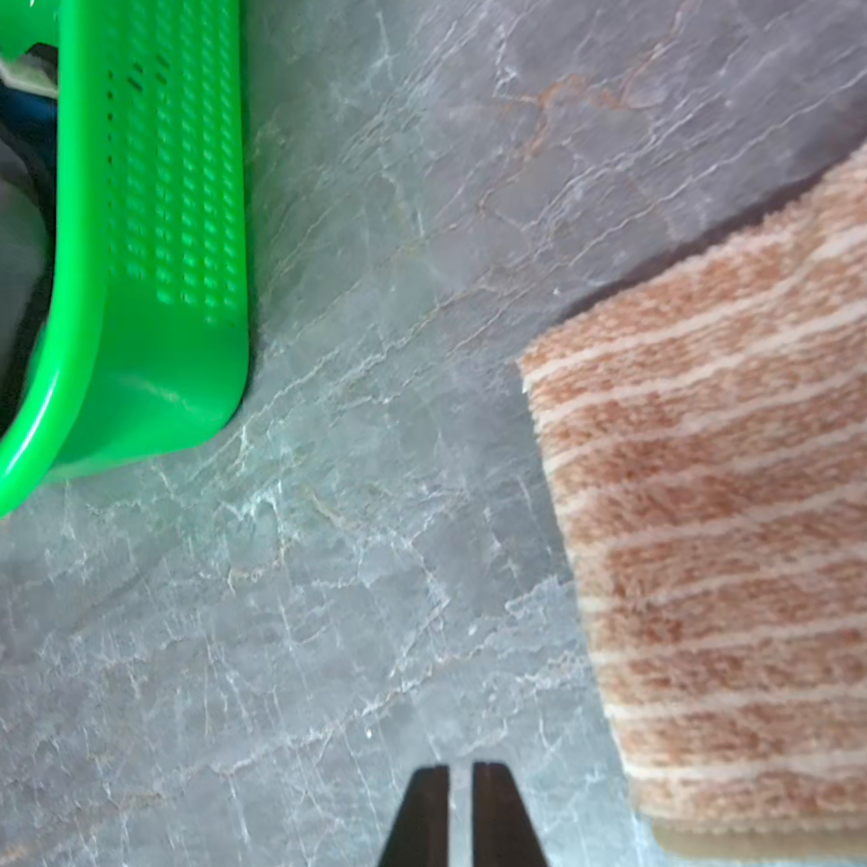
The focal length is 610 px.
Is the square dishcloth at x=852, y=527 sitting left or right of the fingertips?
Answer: right
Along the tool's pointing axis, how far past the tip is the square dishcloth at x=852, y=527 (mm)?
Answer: 54
